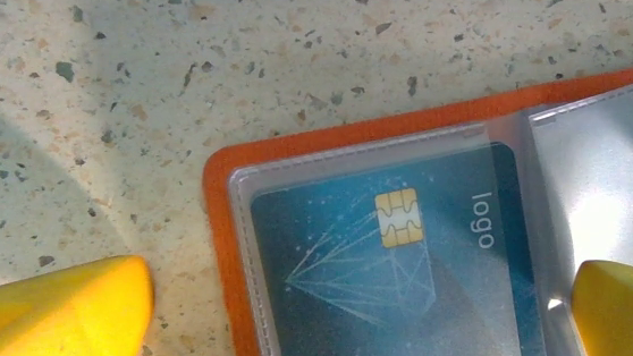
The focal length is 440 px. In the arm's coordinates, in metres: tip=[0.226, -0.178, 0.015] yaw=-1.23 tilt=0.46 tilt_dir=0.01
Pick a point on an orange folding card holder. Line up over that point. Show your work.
Orange folding card holder: pixel (231, 158)
Spot straight below the gripper: (357, 275)
Offset right in the picture: about -0.027 m
Offset up in the picture: about 0.026 m
Picture right, in the arm's axes = (cos(yaw), sin(yaw)) = (cos(-1.23), sin(-1.23)) = (0.334, -0.942)
Picture up, in the arm's axes = (-sin(yaw), cos(yaw)) = (0.942, 0.334)
Move = offset right * picture right + offset up * picture up = -0.027 * (0.334, -0.942) + 0.026 * (0.942, 0.334) = (0.015, 0.034) m
New position = tip + move = (0.226, -0.178) + (0.015, 0.034) = (0.241, -0.144) m
Length of the move = sqrt(0.015^2 + 0.034^2) = 0.037 m
Lined up already (within 0.02 m)? 0.037 >= 0.02, so no
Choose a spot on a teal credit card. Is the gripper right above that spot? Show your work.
Teal credit card: pixel (397, 273)
Spot straight below the gripper: (357, 275)
Offset right in the picture: about 0.009 m
Offset up in the picture: about 0.000 m
Picture right, in the arm's axes = (cos(yaw), sin(yaw)) = (cos(-1.23), sin(-1.23)) = (0.334, -0.942)
Picture up, in the arm's axes = (-sin(yaw), cos(yaw)) = (0.942, 0.334)
Move = offset right * picture right + offset up * picture up = 0.009 * (0.334, -0.942) + 0.000 * (0.942, 0.334) = (0.003, -0.008) m
New position = tip + move = (0.226, -0.178) + (0.003, -0.008) = (0.229, -0.186) m
Length of the move = sqrt(0.003^2 + (-0.008)^2) = 0.009 m
Lined up (within 0.02 m)? 0.009 < 0.02, so yes
